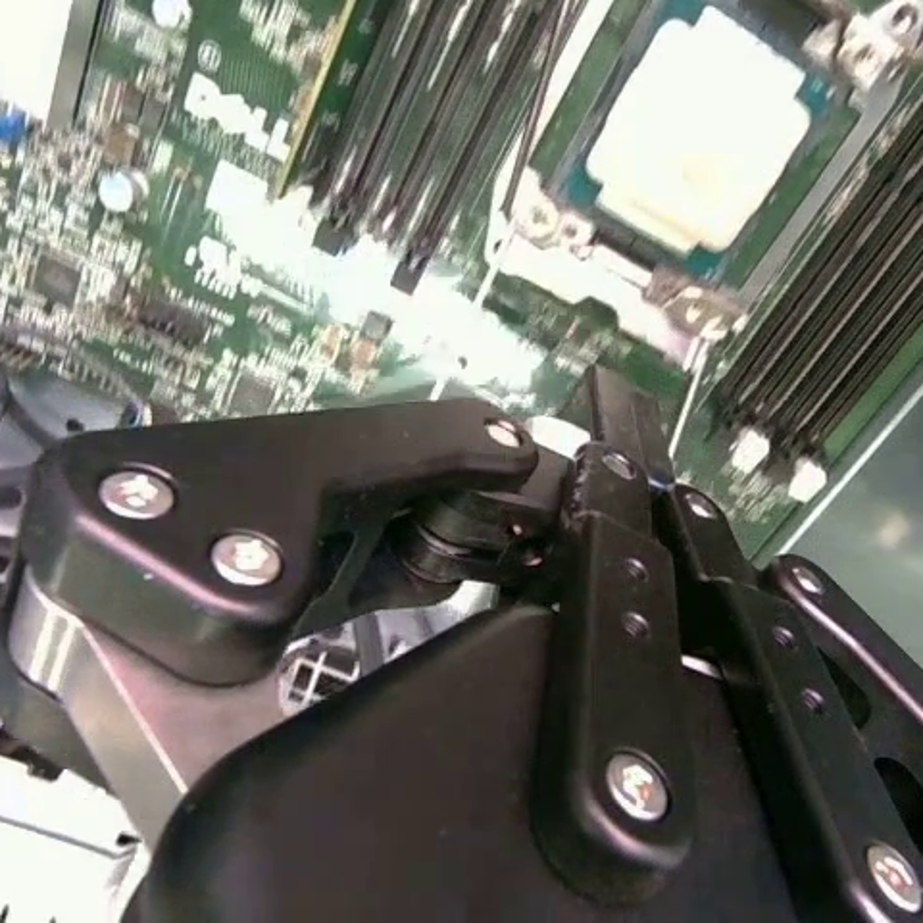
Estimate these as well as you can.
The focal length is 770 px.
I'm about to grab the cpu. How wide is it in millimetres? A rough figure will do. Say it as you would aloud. forty-four millimetres
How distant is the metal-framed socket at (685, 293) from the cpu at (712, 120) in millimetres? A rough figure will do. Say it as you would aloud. forty-three millimetres
